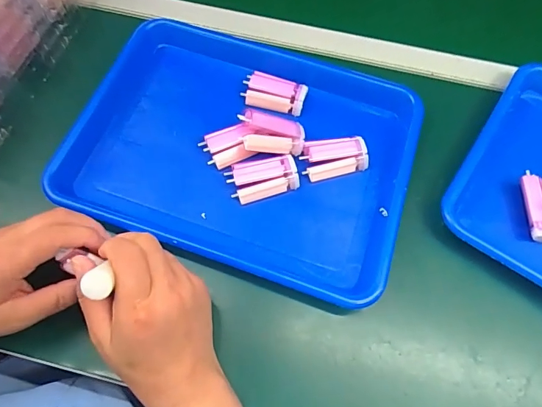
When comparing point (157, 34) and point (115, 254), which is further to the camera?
point (157, 34)

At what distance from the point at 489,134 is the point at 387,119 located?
0.104 m

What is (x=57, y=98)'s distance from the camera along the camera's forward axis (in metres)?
0.470

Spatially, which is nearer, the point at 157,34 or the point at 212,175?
the point at 212,175

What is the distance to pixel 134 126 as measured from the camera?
0.441 m

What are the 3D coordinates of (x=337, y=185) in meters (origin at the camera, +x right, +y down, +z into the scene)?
(0.069, -0.019, 0.427)

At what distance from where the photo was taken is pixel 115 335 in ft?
0.894

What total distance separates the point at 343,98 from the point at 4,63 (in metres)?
0.367

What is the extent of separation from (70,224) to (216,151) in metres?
0.154

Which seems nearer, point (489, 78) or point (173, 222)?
point (173, 222)

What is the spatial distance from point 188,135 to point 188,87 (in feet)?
0.226

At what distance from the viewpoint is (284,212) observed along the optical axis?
0.412m

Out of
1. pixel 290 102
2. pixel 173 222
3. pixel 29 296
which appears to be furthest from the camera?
pixel 290 102

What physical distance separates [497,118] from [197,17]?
0.387m

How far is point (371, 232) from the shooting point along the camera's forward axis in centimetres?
39.4

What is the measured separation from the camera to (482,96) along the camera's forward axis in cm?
48.4

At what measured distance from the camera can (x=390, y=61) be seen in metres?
0.497

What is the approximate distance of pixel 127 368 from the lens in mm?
281

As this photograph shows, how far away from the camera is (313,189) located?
42.3 centimetres

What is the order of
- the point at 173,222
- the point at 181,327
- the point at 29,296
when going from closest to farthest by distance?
1. the point at 181,327
2. the point at 29,296
3. the point at 173,222

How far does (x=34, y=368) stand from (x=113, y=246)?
23.0 cm

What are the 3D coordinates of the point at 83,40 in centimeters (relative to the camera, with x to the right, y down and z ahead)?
(-23.7, -20.6, 50.8)

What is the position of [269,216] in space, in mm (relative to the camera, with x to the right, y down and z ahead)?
(-2, 12, 410)
